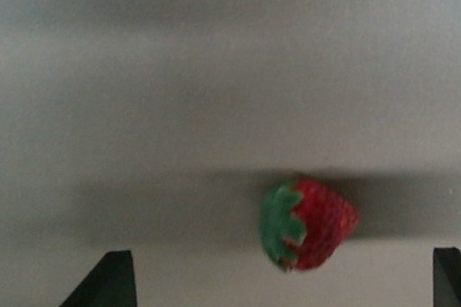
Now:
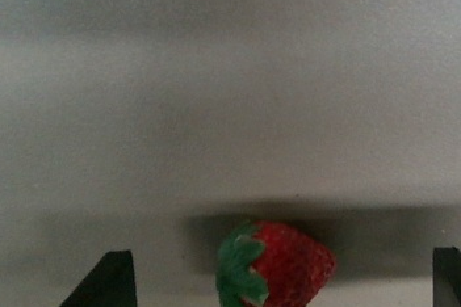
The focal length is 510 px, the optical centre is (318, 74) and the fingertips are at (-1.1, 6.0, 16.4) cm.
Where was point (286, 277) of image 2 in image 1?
[321, 222]
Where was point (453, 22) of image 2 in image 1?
out of view
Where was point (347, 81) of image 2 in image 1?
[370, 61]
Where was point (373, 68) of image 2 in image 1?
[394, 50]
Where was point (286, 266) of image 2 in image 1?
[321, 213]
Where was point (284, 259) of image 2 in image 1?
[319, 207]
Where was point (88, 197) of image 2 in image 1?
[120, 168]
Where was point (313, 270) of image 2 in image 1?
[342, 219]
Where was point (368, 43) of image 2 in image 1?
[390, 29]
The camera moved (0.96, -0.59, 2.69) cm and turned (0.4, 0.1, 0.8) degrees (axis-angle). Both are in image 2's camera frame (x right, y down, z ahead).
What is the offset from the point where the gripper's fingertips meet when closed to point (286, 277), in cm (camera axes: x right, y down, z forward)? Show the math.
Match in image 1: (321, 222)
Lens distortion: small
With the camera's turn undone = (321, 222) rotated by (-0.4, -0.1, -0.8) degrees = (322, 226)
Disparity in y = 226 - 277 = -51 px
Pixels from centre = 226 - 74 = 152 px
Depth = (focal length · move down - pixels from centre · move ahead) / disparity = (510 · (-0.59) - 152 · 2.69) / (-51) = (-300.9 - 408.88) / (-51) = -709.78 / (-51) = 13.9 cm
Right of the camera = (x - centre x) · depth / focal length = (286 - 318) · 13.9 / 510 = -0.9 cm
Down from the camera = (y - centre y) · depth / focal length = (277 - 74) · 13.9 / 510 = 5.5 cm
From the fingertips = (right, down, depth) - fingertips = (-0.9, 5.5, 13.9) - (-1.1, 6.0, 16.4) = (0.2, -0.5, -2.5) cm
Is that point where the fingertips would close? yes
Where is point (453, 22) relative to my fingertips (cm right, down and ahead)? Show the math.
Match in image 1: out of view, so can't triangulate
Depth ≈ 14.4 cm
Right of the camera = (x - centre x) · depth / focal length = (453 - 318) · 14.4 / 510 = 3.8 cm
Down from the camera = (y - centre y) · depth / focal length = (22 - 74) · 14.4 / 510 = -1.5 cm
From the fingertips = (right, down, depth) - fingertips = (3.8, -1.5, 14.4) - (-1.1, 6.0, 16.4) = (4.9, -7.5, -2.0) cm
Is that point where the fingertips would close? no
